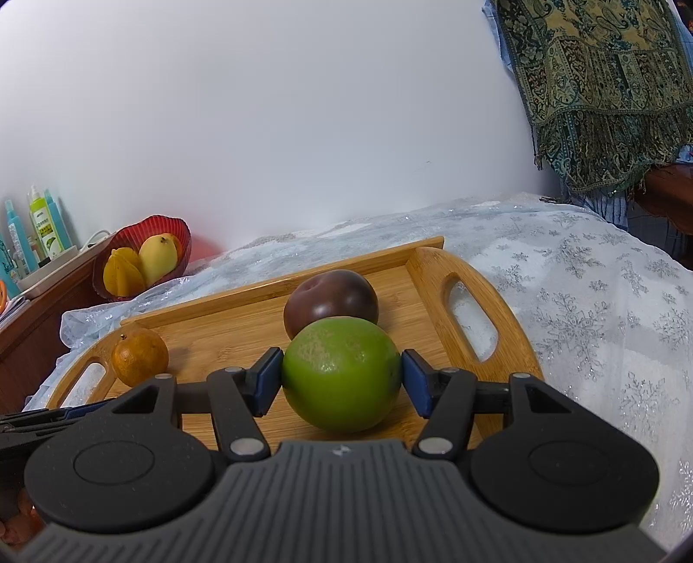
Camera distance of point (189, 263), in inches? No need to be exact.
27 in.

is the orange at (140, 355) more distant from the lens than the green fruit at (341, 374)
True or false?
true

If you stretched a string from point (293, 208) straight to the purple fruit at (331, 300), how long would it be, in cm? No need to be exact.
Approximately 46 cm.

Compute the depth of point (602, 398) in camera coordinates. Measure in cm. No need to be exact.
The camera is 13 cm from point (602, 398).

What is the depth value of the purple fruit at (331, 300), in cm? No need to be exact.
It's about 20 cm away.

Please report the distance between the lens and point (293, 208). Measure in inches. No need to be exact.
25 in, roughly.

